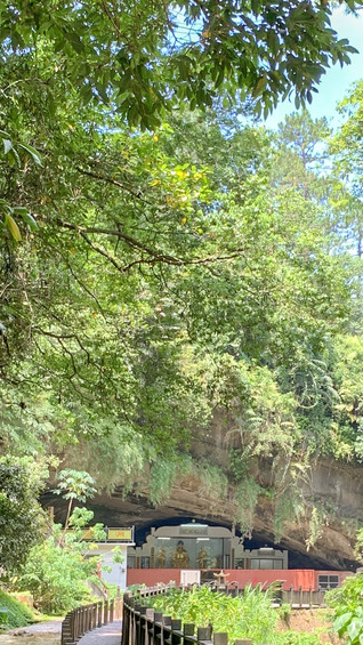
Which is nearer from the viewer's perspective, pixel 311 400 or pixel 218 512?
pixel 311 400

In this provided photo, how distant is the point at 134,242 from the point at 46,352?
3004 millimetres

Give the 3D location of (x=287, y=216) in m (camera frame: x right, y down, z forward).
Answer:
(2.01, -1.99, 18.57)

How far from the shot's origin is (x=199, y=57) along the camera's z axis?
5999mm

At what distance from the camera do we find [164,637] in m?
12.5

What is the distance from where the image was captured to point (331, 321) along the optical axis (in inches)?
593

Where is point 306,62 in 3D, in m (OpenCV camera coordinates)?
(0.71, -1.45, 5.57)

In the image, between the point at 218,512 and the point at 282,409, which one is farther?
the point at 218,512

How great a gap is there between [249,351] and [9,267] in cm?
533

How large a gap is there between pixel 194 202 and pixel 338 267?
379cm

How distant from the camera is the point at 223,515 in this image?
43471mm

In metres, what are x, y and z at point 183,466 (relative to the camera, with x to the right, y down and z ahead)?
(0.07, 5.72, 38.44)

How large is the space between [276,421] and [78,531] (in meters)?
8.16

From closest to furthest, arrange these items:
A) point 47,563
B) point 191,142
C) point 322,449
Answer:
1. point 191,142
2. point 47,563
3. point 322,449

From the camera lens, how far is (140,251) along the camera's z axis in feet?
39.9

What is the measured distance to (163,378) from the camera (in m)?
14.5

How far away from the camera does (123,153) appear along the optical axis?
11.6 metres

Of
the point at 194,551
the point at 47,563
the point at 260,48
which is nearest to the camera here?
the point at 260,48

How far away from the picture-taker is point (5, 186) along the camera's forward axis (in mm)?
9355

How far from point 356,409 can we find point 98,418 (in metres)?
25.0

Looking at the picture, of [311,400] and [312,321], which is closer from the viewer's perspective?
[312,321]

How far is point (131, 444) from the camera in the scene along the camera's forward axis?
2944cm

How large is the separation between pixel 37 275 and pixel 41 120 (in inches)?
98.9
